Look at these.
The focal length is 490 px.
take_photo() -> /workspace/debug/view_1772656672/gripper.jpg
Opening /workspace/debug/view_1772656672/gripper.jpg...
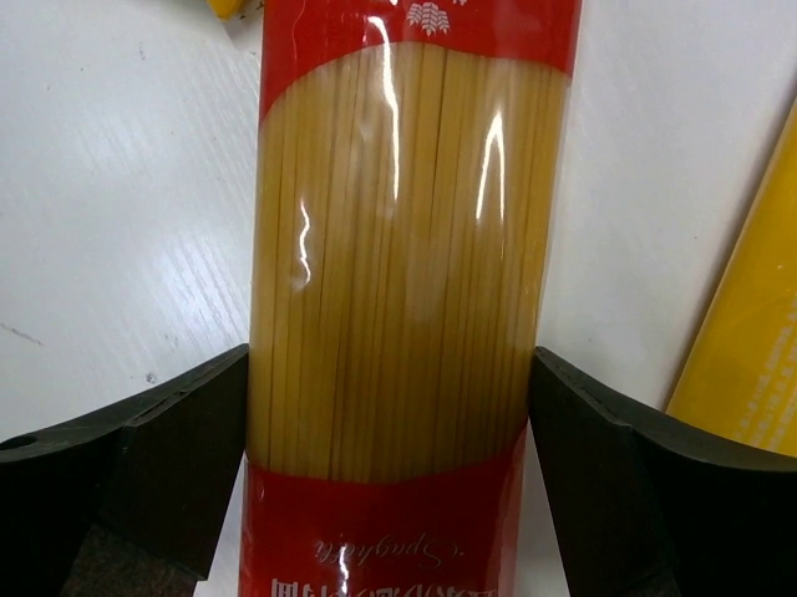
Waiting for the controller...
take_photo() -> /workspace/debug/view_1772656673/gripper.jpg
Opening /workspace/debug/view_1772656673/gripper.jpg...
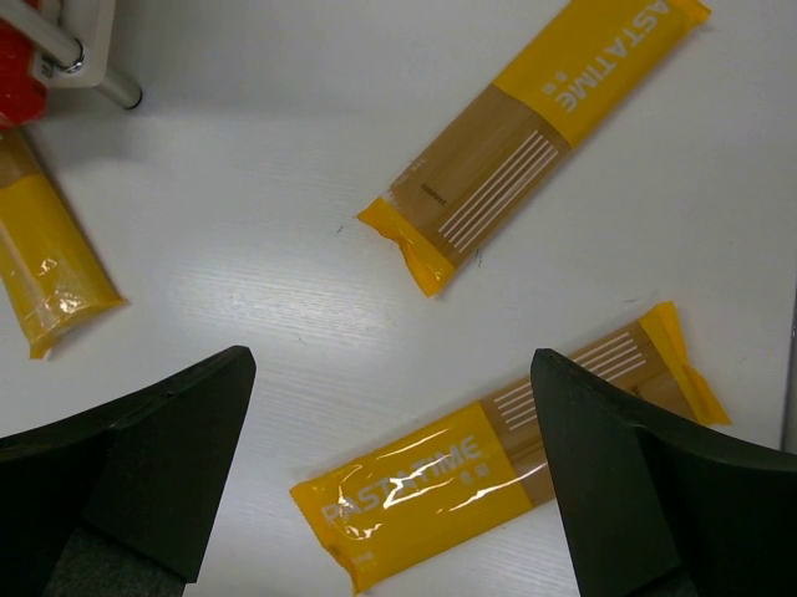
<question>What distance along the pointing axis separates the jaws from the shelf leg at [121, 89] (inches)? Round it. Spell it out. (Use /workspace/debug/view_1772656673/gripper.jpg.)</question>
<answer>Thirteen inches.</answer>
